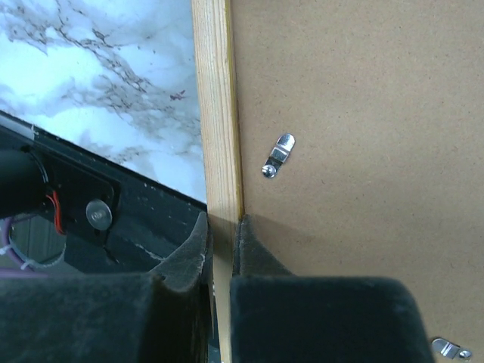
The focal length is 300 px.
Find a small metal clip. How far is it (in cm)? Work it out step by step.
Position in the image: (280, 154)
Edges: (266, 177), (291, 134)
Span in pixels = sqrt((291 - 266)^2 + (177 - 134)^2) = 50 px
Physical span: about 2.3 cm
Distance from the camera = focal length * physical span / span in pixels = 300 * 2.3 / 50 = 13.8 cm
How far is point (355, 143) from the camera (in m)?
0.132
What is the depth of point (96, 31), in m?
0.248
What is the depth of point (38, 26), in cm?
26.6
